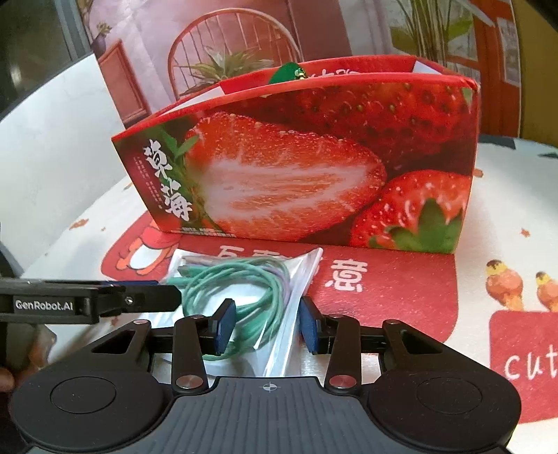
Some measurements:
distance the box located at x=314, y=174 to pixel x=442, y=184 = 3.5 inches
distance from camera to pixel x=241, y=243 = 9.6 inches
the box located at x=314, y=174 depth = 6.7 inches
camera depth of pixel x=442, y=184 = 5.3 inches
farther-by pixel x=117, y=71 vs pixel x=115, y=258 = 14.8 inches
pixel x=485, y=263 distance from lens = 5.9 inches
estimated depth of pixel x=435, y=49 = 13.1 inches
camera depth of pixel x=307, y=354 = 5.3 inches
